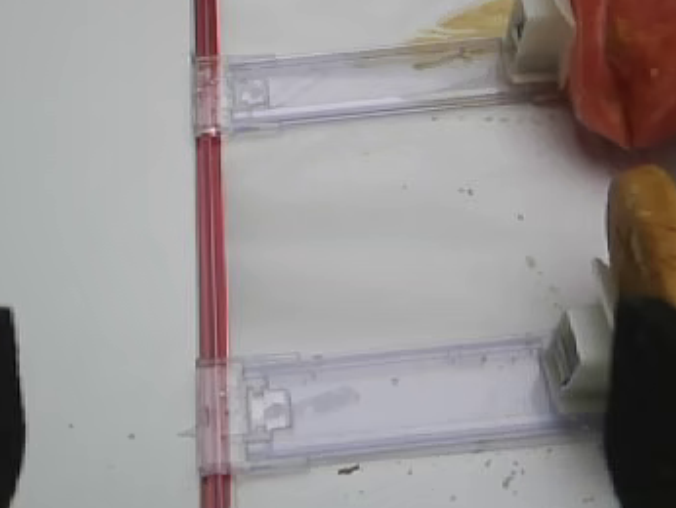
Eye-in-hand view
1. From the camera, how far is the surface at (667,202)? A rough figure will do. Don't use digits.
two hundred seventy-one millimetres
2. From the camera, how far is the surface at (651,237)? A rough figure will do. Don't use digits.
two hundred sixty-seven millimetres
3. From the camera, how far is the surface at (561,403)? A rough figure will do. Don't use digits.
three hundred thirty millimetres
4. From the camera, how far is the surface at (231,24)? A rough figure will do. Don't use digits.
four hundred nineteen millimetres
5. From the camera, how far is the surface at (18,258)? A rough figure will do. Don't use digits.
three hundred sixty-nine millimetres
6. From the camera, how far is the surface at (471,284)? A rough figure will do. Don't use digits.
three hundred fifty-seven millimetres
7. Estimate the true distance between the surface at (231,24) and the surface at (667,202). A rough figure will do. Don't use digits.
two hundred twenty-one millimetres
